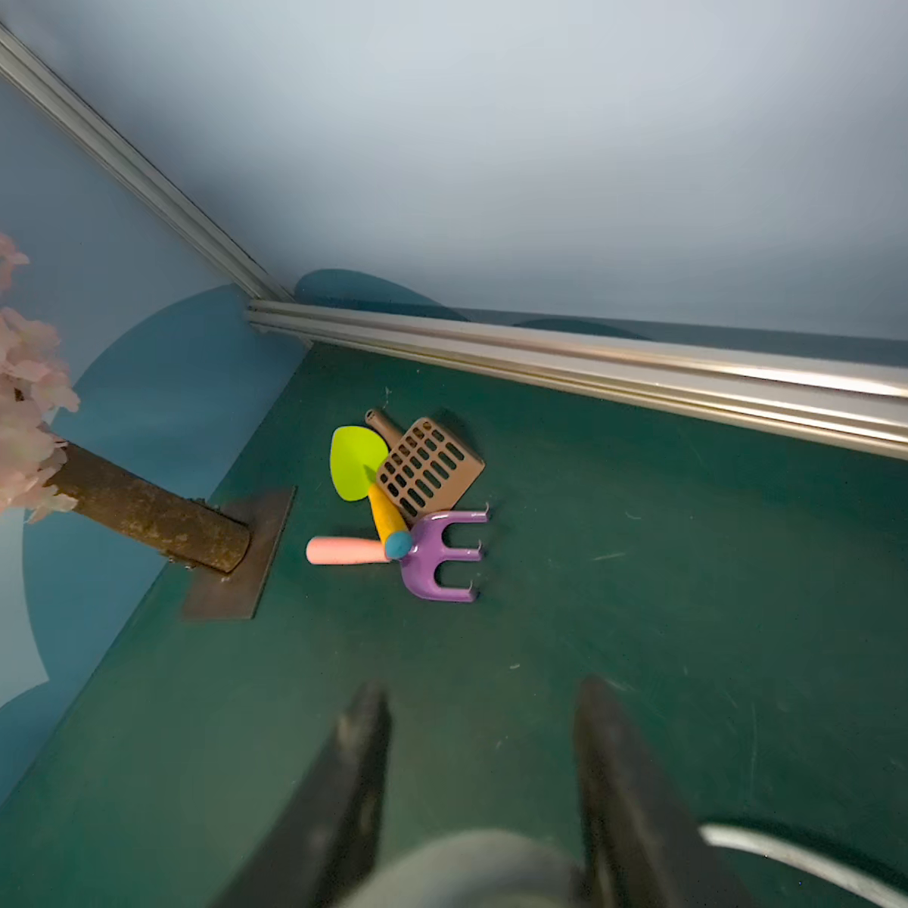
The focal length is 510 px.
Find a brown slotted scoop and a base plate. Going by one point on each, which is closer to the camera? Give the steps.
Brown slotted scoop: at (428, 471), depth ≈ 49.1 cm
Base plate: at (222, 597), depth ≈ 60.0 cm
Comparison: 49.1 < 60.0
Closer to the camera: brown slotted scoop
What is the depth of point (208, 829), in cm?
43.8
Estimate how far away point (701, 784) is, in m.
0.274
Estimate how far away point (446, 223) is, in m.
0.414
